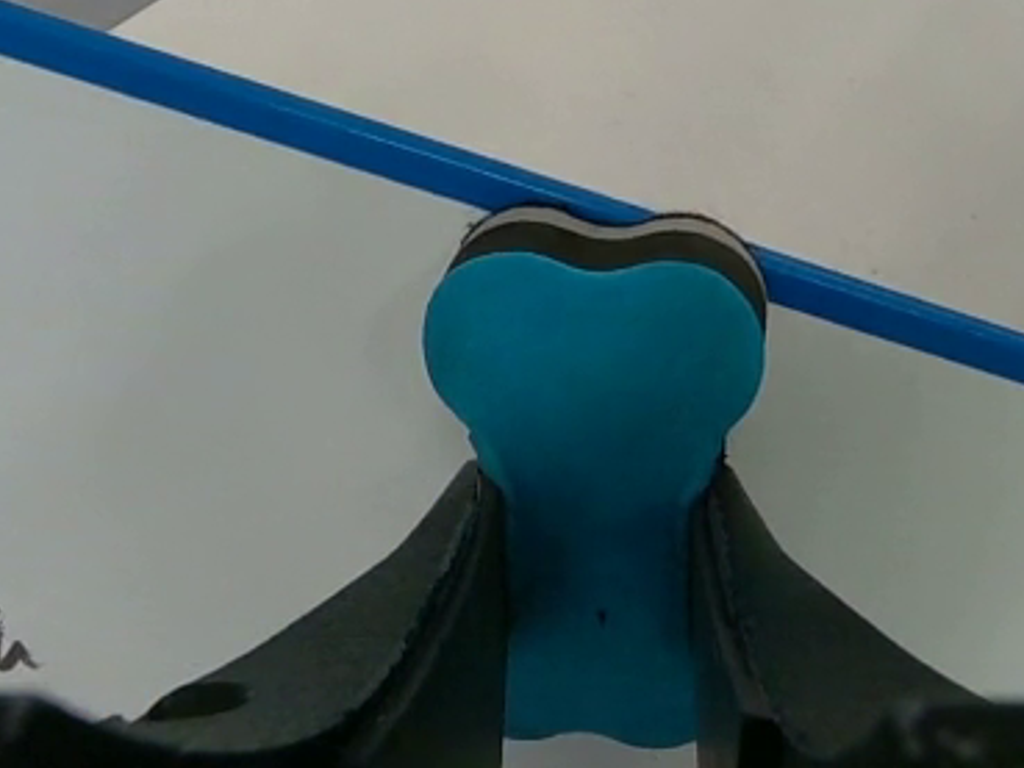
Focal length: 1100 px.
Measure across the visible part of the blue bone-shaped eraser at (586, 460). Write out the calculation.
Real size ≈ 6.6 cm
Edge pixels: (571, 732), (600, 225)
Apparent size = √((600 − 571)² + (732 − 225)²) = 508 px
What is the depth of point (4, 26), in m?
0.134
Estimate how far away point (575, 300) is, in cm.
11.8
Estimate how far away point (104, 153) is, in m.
0.139
